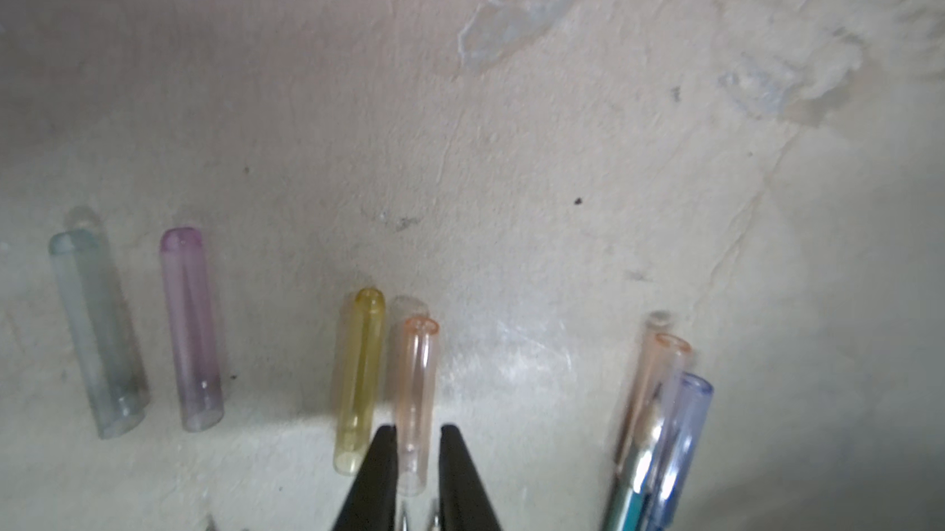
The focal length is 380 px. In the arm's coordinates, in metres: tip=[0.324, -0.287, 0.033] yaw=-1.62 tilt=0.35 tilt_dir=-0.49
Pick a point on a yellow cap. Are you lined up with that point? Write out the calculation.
Yellow cap: at (358, 378)
Where the gripper would land: (423, 445)
Error right in the image ~ -0.016 m
Error up in the image ~ 0.010 m
Image right, in the arm's axes = (cos(yaw), sin(yaw)) = (cos(-1.62), sin(-1.62)) = (-0.049, -0.999)
Image up, in the arm's axes = (-sin(yaw), cos(yaw)) = (0.999, -0.049)
Move = error right * image right + error up * image up = -0.016 * (-0.049, -0.999) + 0.010 * (0.999, -0.049) = (0.011, 0.015) m
New position = tip + move = (0.324, -0.287) + (0.011, 0.015) = (0.335, -0.272) m
Length of the move = sqrt(0.011**2 + 0.015**2) = 0.019 m
Lined up (within 0.02 m)? 0.019 < 0.02, so yes
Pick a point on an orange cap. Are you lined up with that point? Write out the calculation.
Orange cap: at (415, 401)
Where the gripper would land: (423, 445)
Error right in the image ~ 0.001 m
Error up in the image ~ 0.002 m
Image right, in the arm's axes = (cos(yaw), sin(yaw)) = (cos(-1.62), sin(-1.62)) = (-0.049, -0.999)
Image up, in the arm's axes = (-sin(yaw), cos(yaw)) = (0.999, -0.049)
Move = error right * image right + error up * image up = 0.001 * (-0.049, -0.999) + 0.002 * (0.999, -0.049) = (0.002, -0.001) m
New position = tip + move = (0.324, -0.287) + (0.002, -0.001) = (0.326, -0.288) m
Length of the move = sqrt(0.002**2 + (-0.001)**2) = 0.002 m
Lined up (within 0.02 m)? 0.002 < 0.02, so yes
